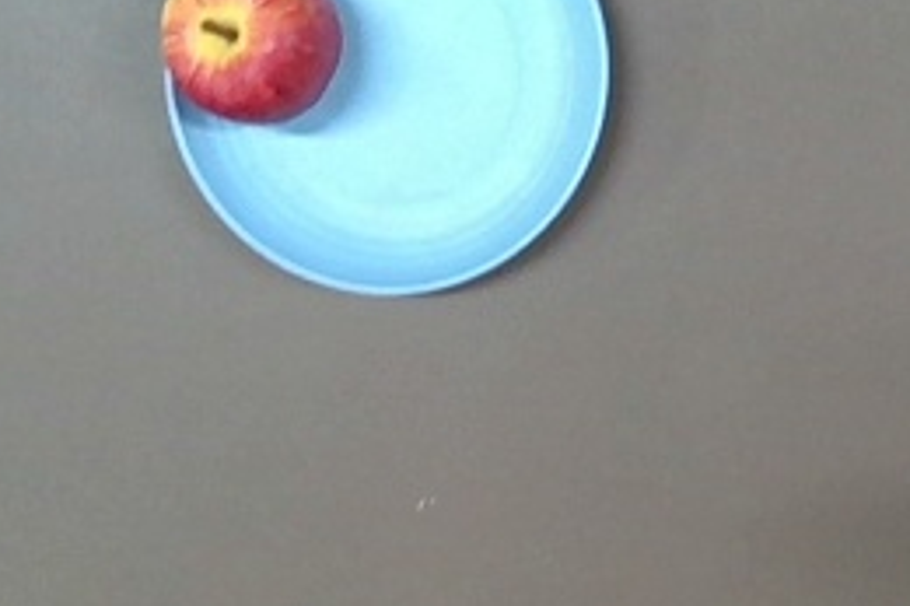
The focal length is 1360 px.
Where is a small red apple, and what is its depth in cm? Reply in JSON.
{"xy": [250, 36], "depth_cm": 56.7}
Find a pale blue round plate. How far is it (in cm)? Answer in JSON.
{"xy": [460, 124], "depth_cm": 62.2}
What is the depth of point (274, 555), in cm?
66.0
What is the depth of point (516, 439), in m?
0.647
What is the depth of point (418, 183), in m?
0.626
